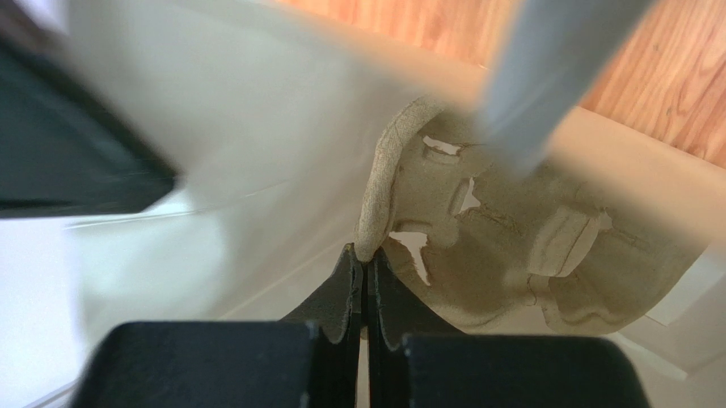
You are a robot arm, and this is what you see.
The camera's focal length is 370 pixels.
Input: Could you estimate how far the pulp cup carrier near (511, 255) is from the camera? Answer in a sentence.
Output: It's 0.17 m away.
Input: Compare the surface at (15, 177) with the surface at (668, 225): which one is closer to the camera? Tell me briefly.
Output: Looks like the surface at (15, 177).
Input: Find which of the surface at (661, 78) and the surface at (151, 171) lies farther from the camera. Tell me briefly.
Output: The surface at (661, 78).
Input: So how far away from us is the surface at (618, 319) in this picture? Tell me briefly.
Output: Roughly 0.17 m.
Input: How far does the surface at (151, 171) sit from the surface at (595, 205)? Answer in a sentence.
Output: I'd say 0.17 m.
